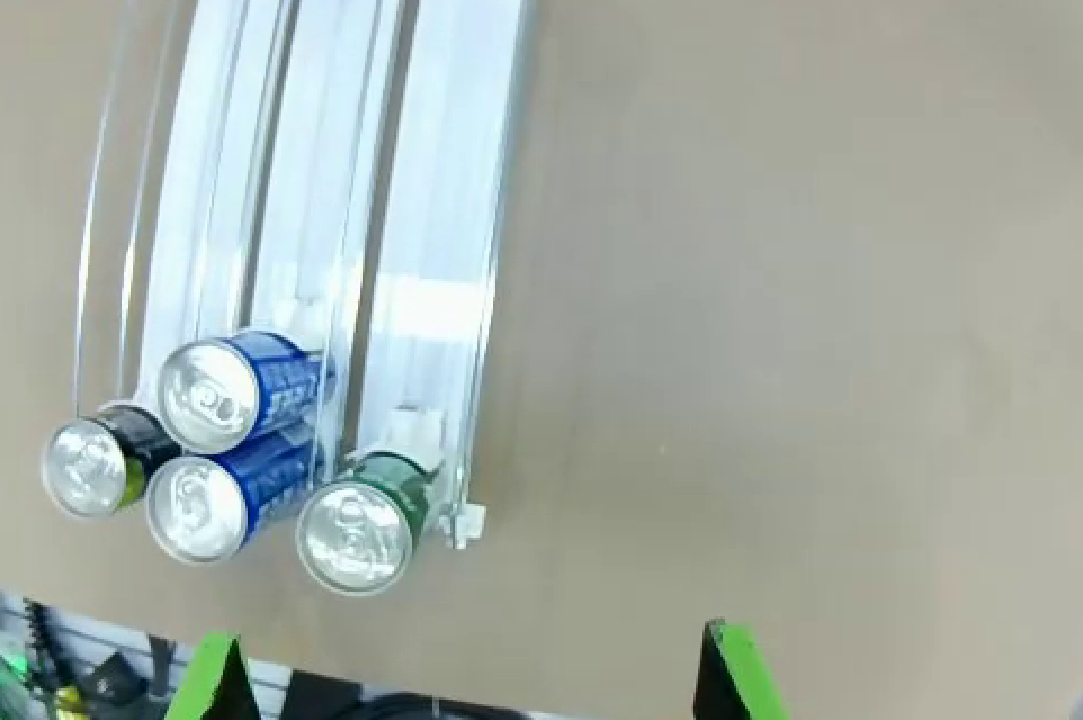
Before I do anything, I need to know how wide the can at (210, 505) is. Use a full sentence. The can at (210, 505) measures 4.1 cm across.
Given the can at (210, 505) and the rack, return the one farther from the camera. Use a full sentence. Between the can at (210, 505) and the rack, the one lying at greater depth is the rack.
